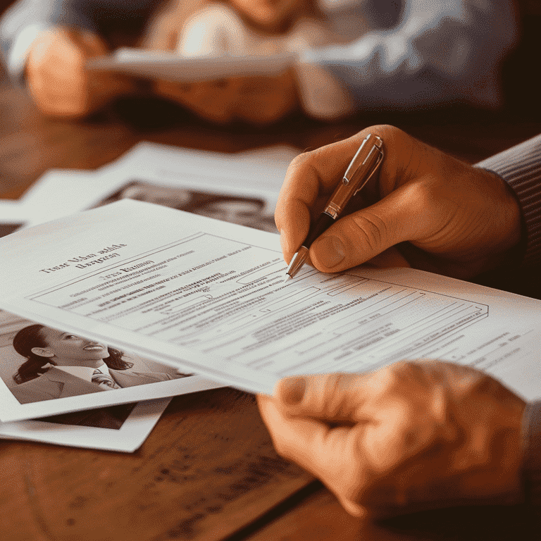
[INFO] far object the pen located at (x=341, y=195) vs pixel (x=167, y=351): The pen located at (x=341, y=195)
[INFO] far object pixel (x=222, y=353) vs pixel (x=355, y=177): Pixel (x=355, y=177)
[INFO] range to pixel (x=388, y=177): 0.51m
